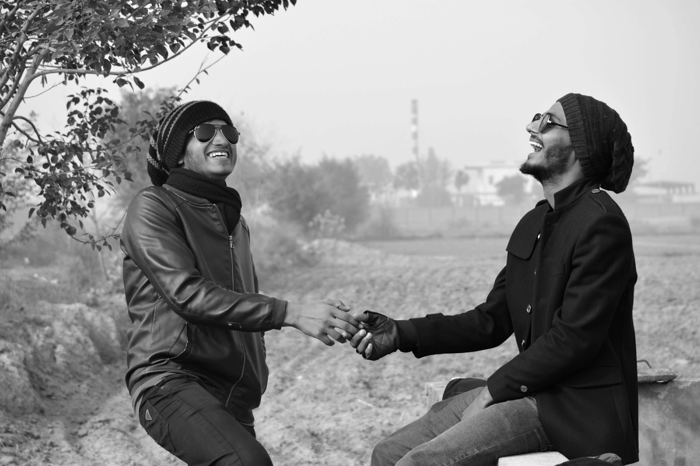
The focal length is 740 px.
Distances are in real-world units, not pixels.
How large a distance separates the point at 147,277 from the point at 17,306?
205 inches

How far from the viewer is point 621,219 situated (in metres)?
2.66

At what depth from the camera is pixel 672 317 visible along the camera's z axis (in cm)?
896

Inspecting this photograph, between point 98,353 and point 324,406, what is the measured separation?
8.45 feet

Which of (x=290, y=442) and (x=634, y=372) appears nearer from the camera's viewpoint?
(x=634, y=372)

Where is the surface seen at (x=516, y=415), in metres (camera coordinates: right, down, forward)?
(0.62, 0.69, 2.76)

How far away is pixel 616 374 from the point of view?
2682 mm

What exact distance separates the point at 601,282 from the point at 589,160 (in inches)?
20.0

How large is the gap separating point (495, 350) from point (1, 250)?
259 inches

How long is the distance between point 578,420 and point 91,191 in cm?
309

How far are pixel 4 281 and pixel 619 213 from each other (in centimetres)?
726

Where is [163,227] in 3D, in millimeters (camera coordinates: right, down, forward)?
(-712, -20, 2801)

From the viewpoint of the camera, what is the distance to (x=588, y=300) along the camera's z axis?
2594 millimetres

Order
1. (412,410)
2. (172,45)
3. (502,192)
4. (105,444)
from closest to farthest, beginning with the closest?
1. (172,45)
2. (105,444)
3. (412,410)
4. (502,192)

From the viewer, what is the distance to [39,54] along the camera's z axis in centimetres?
389

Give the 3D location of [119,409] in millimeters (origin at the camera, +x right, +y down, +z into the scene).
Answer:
(-1914, 1470, 6098)

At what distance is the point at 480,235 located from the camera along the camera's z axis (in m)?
36.8

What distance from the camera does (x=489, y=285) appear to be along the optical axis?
41.1 ft

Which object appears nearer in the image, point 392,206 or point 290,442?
point 290,442

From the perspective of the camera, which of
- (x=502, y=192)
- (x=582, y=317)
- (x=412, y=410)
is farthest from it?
(x=502, y=192)

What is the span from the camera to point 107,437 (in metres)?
5.31

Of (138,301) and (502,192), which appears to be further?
(502,192)

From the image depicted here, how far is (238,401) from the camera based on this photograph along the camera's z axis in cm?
296
